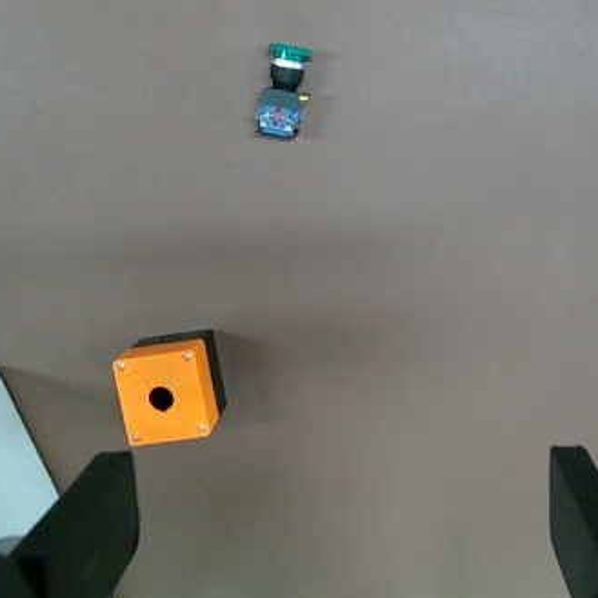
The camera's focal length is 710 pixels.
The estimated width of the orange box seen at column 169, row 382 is 3.4 inches.
